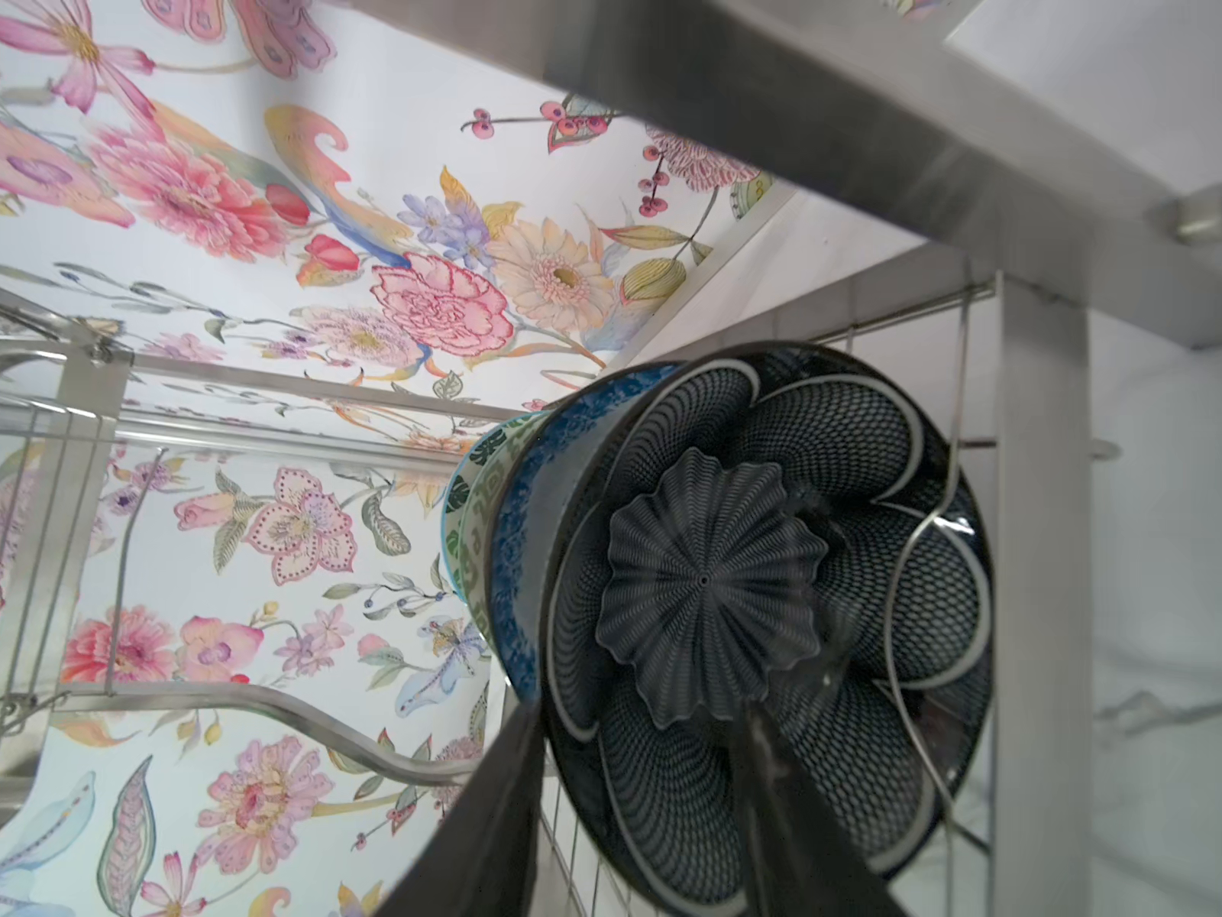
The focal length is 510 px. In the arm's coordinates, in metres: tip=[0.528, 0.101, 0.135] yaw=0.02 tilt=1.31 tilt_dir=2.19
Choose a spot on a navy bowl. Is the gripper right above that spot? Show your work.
Navy bowl: at (712, 571)
Where the gripper would land: (923, 717)
Error right in the picture ≈ -0.018 m
Error up in the picture ≈ 0.033 m
Picture right, in the arm's axes = (cos(yaw), sin(yaw)) = (cos(0.02), sin(0.02)) = (1.000, 0.020)
Picture up, in the arm's axes = (-sin(yaw), cos(yaw)) = (-0.020, 1.000)
Move = error right × picture right + error up × picture up = -0.018 × (1.000, 0.020) + 0.033 × (-0.020, 1.000) = (-0.019, 0.033) m
New position = tip + move = (0.528, 0.101) + (-0.019, 0.033) = (0.509, 0.134) m
Length of the move = √((-0.019)² + 0.033²) = 0.038 m
Lined up (within 0.02 m)? 0.038 ≥ 0.02, so no
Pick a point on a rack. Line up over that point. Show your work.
Rack: at (1040, 475)
Where the gripper would land: (923, 717)
Error right in the picture ≈ 0.051 m
Error up in the picture ≈ 0.039 m
Picture right, in the arm's axes = (cos(yaw), sin(yaw)) = (cos(0.02), sin(0.02)) = (1.000, 0.020)
Picture up, in the arm's axes = (-sin(yaw), cos(yaw)) = (-0.020, 1.000)
Move = error right × picture right + error up × picture up = 0.051 × (1.000, 0.020) + 0.039 × (-0.020, 1.000) = (0.050, 0.040) m
New position = tip + move = (0.528, 0.101) + (0.050, 0.040) = (0.578, 0.141) m
Length of the move = √(0.050² + 0.040²) = 0.064 m
Lined up before moving (within 0.02 m)? 0.064 ≥ 0.02, so no
